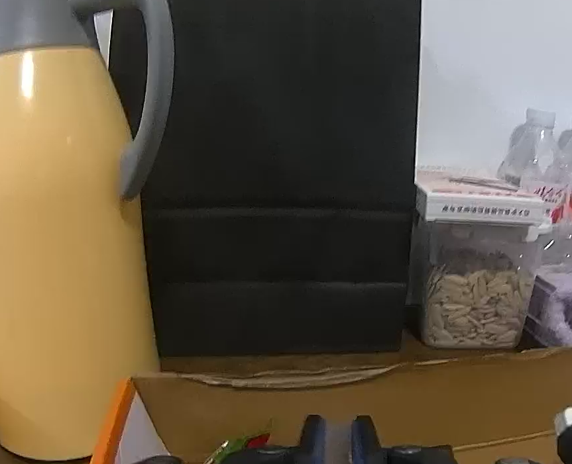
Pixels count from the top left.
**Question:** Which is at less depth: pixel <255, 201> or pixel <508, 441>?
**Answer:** Pixel <508, 441>.

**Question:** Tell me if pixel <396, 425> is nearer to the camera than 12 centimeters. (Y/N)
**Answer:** N.

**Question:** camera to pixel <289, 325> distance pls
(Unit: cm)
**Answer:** 42.4 centimeters.

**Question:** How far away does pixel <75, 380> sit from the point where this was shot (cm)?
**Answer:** 27.1 centimeters.

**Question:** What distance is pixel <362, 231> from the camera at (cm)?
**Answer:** 40.8 centimeters.

